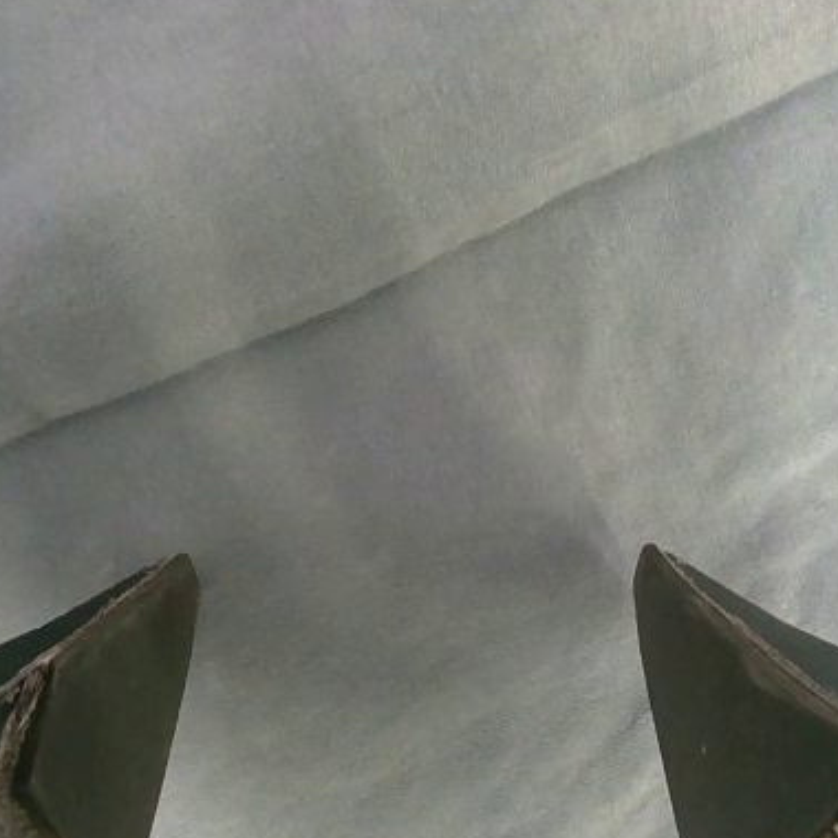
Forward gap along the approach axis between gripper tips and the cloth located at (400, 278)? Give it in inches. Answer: Looking down the gripper's axis, the fingertips are behind the cloth located at (400, 278) by 1.5 inches.
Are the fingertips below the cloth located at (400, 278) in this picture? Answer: Yes.
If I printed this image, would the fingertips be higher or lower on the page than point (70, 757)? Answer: The fingertips are higher in the image.
